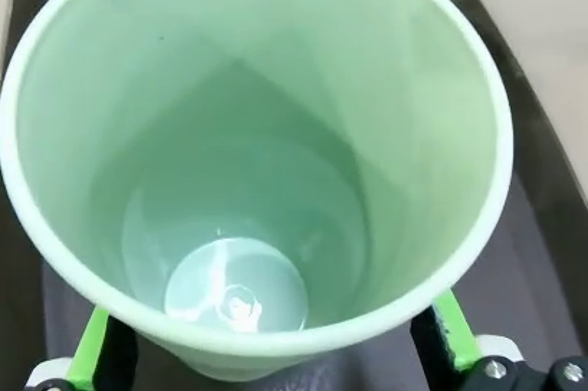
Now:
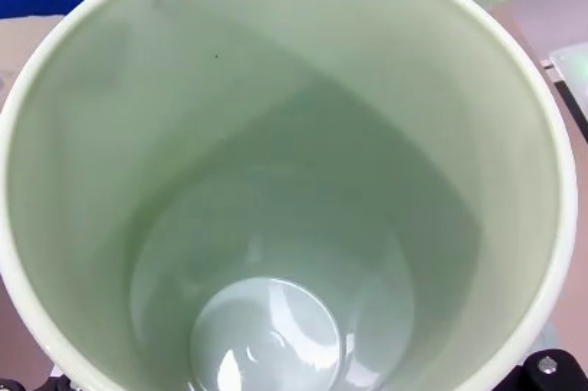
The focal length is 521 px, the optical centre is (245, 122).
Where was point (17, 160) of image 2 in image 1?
on the gripper
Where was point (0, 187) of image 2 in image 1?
on the gripper
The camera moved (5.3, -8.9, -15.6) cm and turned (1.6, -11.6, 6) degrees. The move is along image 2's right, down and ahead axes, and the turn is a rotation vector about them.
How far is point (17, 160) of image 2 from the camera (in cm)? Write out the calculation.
In image 1: it moves with the camera, so can't triangulate
Depth ~ 8.1 cm
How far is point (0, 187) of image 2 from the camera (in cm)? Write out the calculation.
In image 1: it moves with the camera, so can't triangulate
Depth ~ 7.4 cm
